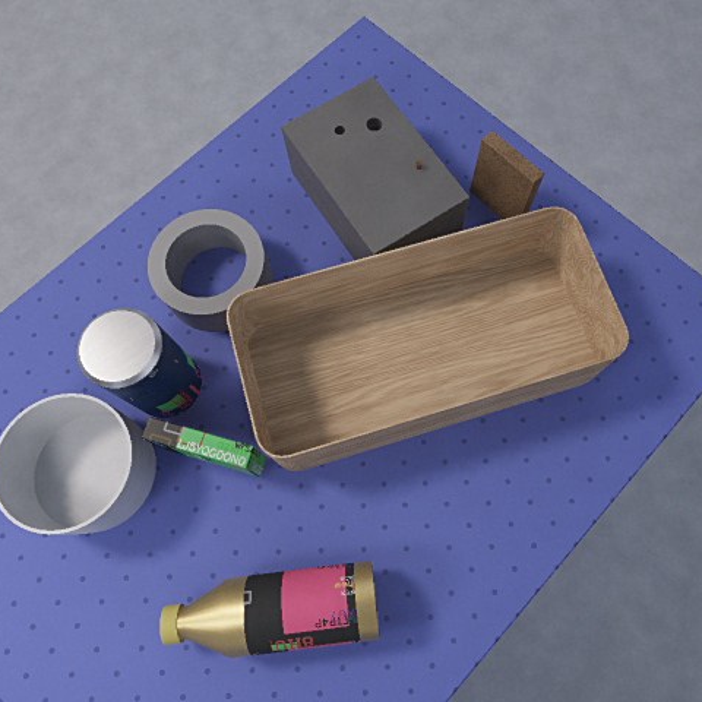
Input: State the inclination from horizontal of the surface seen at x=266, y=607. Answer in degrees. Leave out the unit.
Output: 11
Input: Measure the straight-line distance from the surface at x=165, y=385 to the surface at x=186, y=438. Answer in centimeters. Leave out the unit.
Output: 4.7
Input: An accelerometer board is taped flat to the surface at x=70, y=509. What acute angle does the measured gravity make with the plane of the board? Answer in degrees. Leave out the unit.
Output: 90
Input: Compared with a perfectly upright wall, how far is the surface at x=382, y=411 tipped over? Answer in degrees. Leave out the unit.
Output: 90
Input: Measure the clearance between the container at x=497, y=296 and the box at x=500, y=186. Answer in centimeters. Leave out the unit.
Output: 2.5
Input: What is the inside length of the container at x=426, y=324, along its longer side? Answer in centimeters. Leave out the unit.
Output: 31.9
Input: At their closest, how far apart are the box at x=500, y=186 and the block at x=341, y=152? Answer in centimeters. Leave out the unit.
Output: 4.0
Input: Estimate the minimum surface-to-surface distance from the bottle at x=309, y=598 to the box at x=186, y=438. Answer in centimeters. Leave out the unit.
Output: 8.4
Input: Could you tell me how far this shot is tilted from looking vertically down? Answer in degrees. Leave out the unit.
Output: 18
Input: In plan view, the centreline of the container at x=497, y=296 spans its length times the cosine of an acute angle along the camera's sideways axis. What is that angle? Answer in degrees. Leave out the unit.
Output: 16
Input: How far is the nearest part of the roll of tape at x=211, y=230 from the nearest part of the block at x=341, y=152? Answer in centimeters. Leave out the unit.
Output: 7.3
